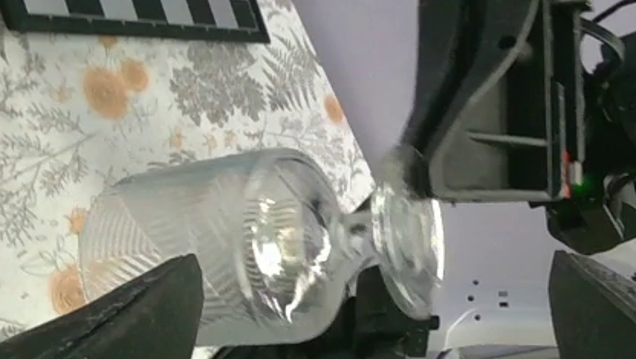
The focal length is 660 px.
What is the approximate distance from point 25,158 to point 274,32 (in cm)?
39.3

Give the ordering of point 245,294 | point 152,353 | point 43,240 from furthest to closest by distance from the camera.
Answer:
point 43,240 → point 245,294 → point 152,353

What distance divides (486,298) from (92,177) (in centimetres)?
34.4

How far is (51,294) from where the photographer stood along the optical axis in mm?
469

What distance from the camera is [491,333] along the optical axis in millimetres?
566

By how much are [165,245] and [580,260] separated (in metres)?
0.129

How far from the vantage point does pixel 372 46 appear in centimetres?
87.3

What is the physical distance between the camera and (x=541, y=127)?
26.4 cm

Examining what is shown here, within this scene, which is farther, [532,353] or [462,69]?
[532,353]

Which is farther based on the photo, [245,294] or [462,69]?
[462,69]

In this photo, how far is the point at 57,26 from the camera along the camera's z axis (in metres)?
0.517

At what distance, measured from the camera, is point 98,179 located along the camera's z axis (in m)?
0.530

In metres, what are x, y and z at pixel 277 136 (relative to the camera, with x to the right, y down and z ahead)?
(-0.043, -0.048, 0.748)

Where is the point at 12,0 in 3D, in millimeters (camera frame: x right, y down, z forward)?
(-216, -128, 493)

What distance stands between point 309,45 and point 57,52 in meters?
0.396

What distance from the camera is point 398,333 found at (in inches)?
22.54

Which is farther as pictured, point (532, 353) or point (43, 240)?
point (532, 353)

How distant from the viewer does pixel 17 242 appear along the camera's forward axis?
46.1 cm

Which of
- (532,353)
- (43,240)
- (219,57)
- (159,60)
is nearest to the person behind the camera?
(43,240)

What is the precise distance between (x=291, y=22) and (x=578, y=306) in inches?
30.08

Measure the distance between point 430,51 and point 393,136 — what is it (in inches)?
25.02

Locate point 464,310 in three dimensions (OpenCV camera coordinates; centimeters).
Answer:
(13.0, 11.6, 57.1)

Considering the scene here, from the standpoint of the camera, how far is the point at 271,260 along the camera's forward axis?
0.675 feet
